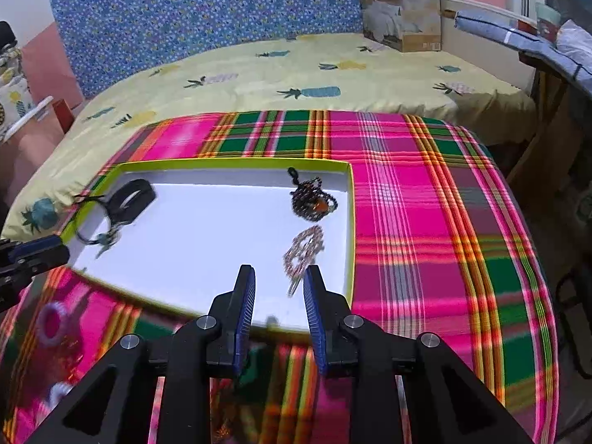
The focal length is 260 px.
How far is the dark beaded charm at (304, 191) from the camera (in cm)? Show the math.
True span ≈ 5.2 cm
Endpoints: (288, 168), (322, 217)
Span in the image = √((322 − 288)² + (217 − 168)²) = 60 px
Distance from the camera = focal length × true span ÷ span in the image = 260 × 5.2 ÷ 60 = 22.5 cm
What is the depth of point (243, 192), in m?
0.254
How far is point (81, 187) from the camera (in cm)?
46.9
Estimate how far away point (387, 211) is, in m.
0.215
